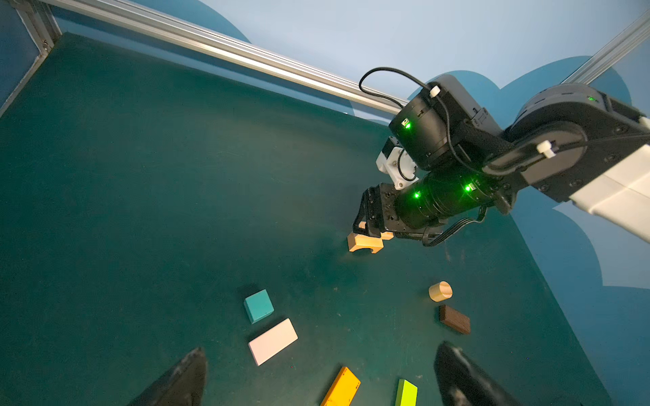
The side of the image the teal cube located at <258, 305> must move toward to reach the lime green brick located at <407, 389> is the right.
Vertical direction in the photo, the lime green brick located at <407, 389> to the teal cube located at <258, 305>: up.
